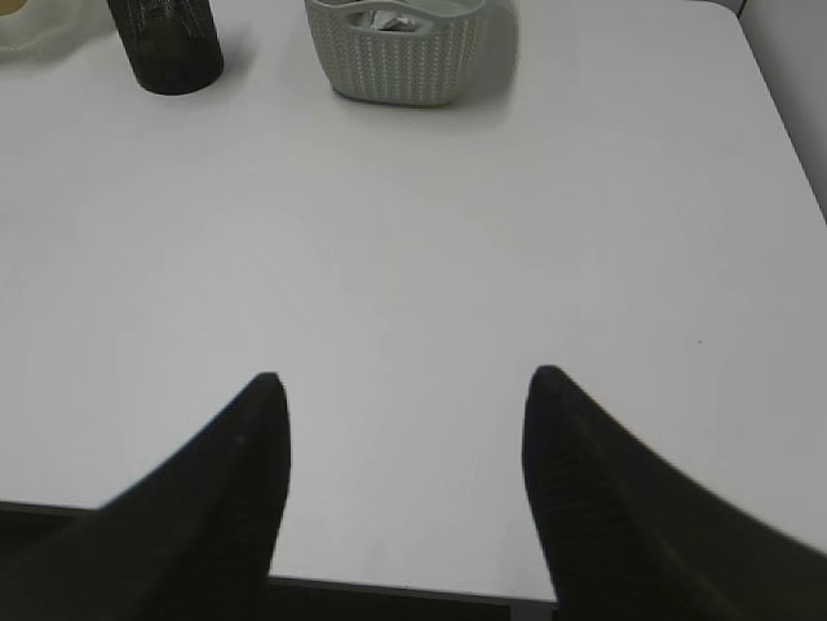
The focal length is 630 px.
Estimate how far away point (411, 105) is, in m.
0.535
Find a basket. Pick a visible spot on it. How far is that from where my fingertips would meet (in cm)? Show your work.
Where the fingertips would meet: at (410, 420), depth ≈ 12.1 cm
Basket: at (423, 67), depth ≈ 49.5 cm
Forward = object depth - fingertip depth = 49.5 - 12.1 = 37.4 cm
Right of the fingertips ≈ 0.6 cm
Down from the fingertips ≈ -19.6 cm
Distance = √(forward² + right² + down²) = √(37.4² + 0.6² + (-19.6)²) = 42.2 cm
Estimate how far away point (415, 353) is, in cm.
38.0
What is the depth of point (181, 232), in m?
0.443
